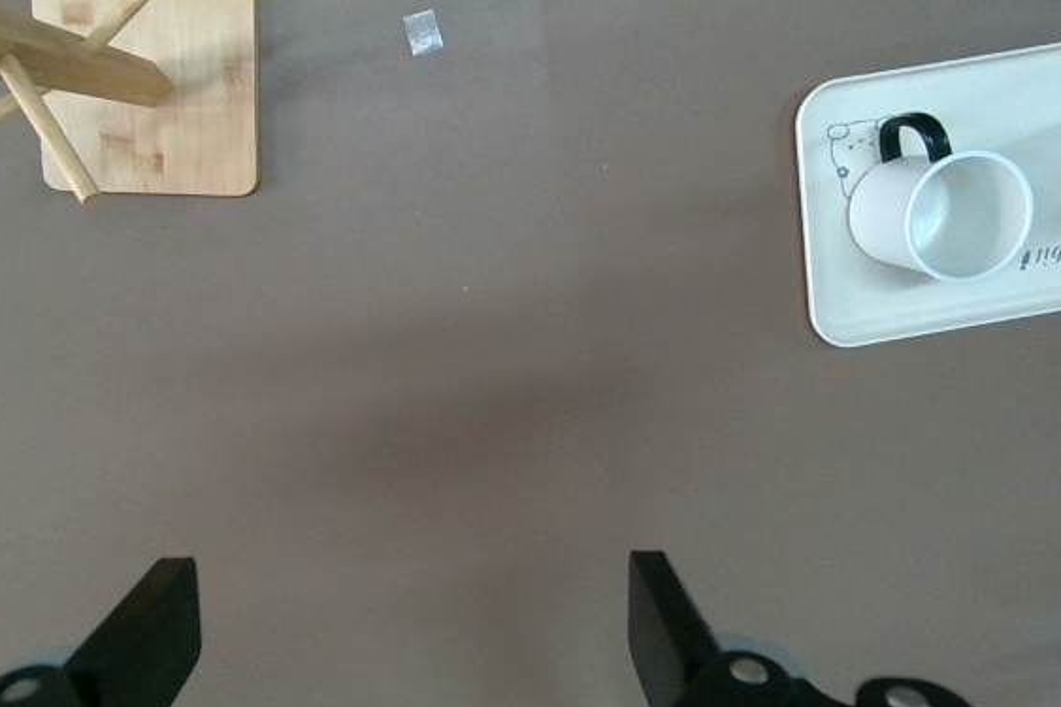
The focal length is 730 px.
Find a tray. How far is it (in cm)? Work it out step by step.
Pixel: (995, 102)
Edges: (926, 66), (945, 329)
Apparent size = √((945 − 926)² + (329 − 66)²) = 264 px
True size ≈ 21.9 cm
Distance = focal length × true size / apparent size = 730 × 21.9 / 264 = 60.6 cm
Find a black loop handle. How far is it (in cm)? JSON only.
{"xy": [924, 125], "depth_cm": 52.0}
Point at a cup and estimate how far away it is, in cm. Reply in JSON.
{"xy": [945, 215], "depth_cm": 60.2}
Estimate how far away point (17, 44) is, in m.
0.333
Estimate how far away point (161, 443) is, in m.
0.598
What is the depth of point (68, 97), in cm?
54.3
